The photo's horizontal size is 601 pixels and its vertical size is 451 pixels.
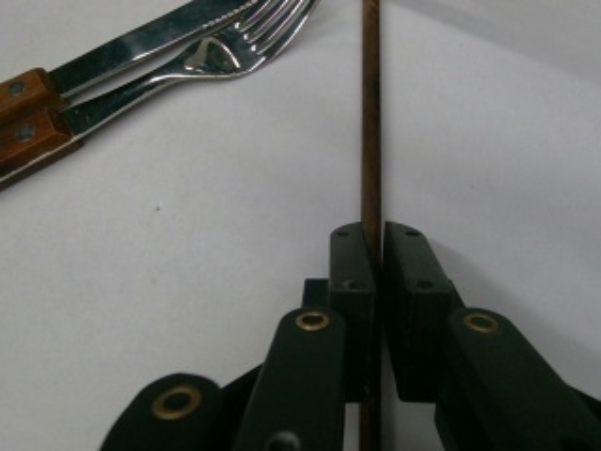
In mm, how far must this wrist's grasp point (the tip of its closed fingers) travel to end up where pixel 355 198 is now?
16

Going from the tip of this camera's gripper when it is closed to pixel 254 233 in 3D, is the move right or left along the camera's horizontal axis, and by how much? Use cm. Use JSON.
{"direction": "left", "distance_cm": 3.1}

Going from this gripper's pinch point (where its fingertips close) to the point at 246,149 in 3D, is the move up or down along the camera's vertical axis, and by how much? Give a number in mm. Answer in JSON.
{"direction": "up", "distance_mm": 30}

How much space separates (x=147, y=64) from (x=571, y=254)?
149 mm

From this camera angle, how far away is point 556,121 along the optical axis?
122 millimetres

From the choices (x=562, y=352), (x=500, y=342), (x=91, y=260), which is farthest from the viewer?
(x=91, y=260)

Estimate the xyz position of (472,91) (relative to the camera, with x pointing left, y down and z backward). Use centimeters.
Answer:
(-5.6, -4.4, -13.0)

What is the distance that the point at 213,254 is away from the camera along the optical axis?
4.63 inches

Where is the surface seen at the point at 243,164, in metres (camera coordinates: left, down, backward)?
(0.017, -0.019, -0.127)

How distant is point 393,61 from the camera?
137 millimetres

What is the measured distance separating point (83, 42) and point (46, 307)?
0.097 m

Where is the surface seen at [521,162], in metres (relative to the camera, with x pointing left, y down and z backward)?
(-0.067, -0.019, -0.118)

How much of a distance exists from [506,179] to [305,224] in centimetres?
6.1

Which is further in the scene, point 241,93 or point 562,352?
point 241,93

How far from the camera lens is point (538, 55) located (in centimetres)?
13.2

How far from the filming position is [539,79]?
128 millimetres

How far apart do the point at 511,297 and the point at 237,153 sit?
8.9 cm

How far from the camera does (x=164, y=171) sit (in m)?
0.130

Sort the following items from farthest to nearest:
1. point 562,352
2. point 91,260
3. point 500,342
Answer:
1. point 91,260
2. point 562,352
3. point 500,342

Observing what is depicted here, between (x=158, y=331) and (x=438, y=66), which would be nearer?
(x=158, y=331)

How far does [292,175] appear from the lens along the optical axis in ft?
0.406

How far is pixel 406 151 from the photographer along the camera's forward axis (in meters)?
0.123

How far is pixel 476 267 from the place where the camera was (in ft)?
0.351

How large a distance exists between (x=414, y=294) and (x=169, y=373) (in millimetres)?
71

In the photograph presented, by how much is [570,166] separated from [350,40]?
8.3 cm

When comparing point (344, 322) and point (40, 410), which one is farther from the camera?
point (40, 410)

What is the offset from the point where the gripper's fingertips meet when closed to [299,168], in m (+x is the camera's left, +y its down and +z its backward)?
(0.018, -0.024, -0.013)
